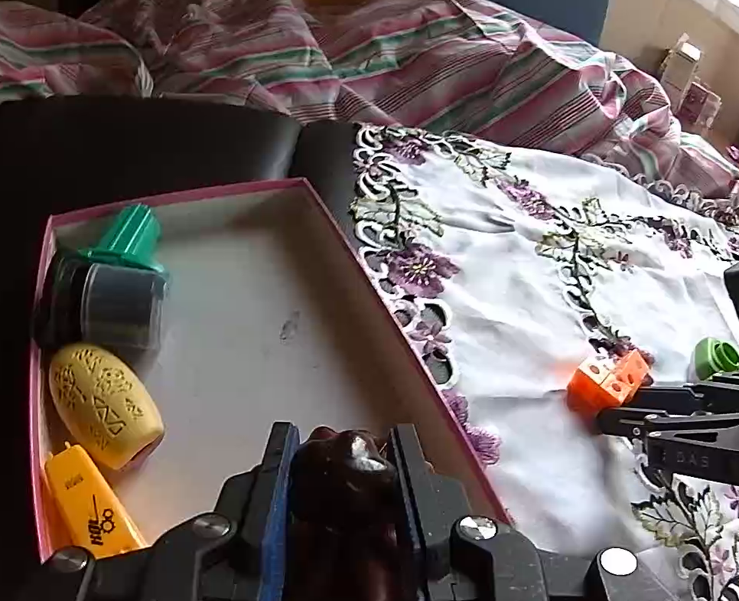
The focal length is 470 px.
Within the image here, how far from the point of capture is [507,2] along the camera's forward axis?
0.837m

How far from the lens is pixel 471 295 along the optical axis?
336 millimetres

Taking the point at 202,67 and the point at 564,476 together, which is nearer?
the point at 564,476

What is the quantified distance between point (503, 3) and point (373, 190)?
75.6cm

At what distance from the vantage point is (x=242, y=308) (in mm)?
274

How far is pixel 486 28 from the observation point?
0.689 m

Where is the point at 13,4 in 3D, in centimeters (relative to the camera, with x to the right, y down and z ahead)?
(-55.6, -48.2, 47.5)

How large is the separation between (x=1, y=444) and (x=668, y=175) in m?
0.825

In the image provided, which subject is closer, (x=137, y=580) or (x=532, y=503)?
(x=137, y=580)

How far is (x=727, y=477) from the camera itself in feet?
0.533

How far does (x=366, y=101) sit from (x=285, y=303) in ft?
1.511

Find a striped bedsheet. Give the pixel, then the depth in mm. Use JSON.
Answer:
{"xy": [268, 44], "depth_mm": 609}

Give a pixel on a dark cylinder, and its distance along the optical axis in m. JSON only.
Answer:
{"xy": [114, 304], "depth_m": 0.209}

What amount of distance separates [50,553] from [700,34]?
1832 mm

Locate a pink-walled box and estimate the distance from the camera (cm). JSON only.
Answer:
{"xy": [396, 360], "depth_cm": 24.9}

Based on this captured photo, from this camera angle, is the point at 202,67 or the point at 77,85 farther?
the point at 202,67

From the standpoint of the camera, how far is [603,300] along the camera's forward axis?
38.1 centimetres

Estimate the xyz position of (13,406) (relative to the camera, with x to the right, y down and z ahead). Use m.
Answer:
(-0.195, 0.057, 0.200)

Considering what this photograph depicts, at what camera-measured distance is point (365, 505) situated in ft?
0.307

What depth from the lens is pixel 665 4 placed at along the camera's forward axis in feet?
3.388
